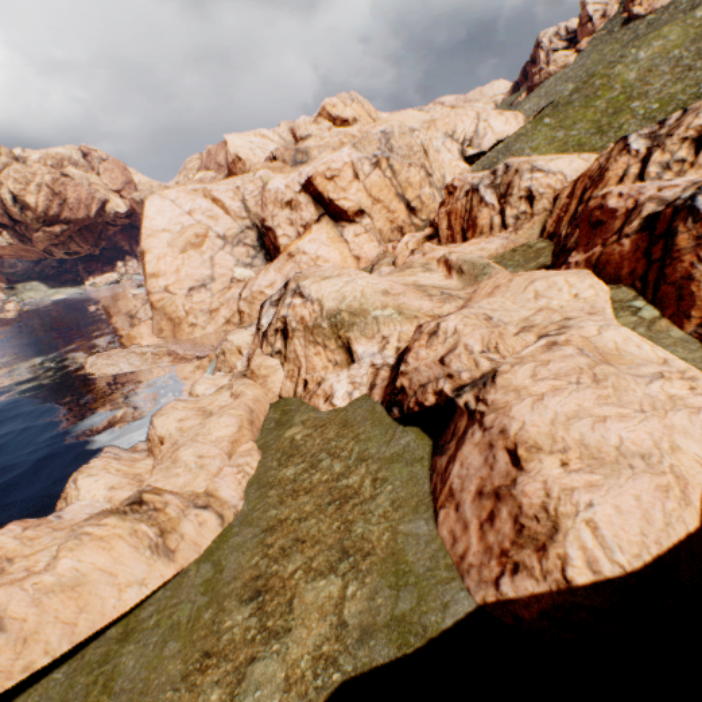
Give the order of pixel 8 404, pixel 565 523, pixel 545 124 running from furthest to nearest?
1. pixel 545 124
2. pixel 8 404
3. pixel 565 523

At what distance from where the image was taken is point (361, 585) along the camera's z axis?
12240mm

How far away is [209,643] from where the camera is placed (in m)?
12.2

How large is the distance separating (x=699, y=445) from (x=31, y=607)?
18.9 m

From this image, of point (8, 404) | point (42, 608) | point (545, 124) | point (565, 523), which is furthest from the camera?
point (545, 124)

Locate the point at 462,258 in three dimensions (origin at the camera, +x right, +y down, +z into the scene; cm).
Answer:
(870, -722, 3411)

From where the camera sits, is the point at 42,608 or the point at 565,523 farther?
the point at 42,608

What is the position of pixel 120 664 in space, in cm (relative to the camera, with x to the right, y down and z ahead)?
(-703, 958, 1270)

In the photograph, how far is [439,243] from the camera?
170 feet

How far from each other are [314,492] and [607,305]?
15370mm

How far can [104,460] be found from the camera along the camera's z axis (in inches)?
950

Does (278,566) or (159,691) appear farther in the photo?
(278,566)

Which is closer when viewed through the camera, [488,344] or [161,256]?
[488,344]

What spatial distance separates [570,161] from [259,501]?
141ft

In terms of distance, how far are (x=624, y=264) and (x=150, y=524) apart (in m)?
23.6

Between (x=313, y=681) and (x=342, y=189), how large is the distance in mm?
59398

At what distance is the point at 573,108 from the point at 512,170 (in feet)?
117

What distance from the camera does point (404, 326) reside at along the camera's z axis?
79.7 feet

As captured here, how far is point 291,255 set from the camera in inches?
2328

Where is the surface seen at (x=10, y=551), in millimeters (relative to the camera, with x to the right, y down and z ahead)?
(-12141, 7151, 14910)

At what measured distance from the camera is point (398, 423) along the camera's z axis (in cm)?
1918

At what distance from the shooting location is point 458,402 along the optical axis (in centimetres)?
1550

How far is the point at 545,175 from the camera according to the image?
41.9m
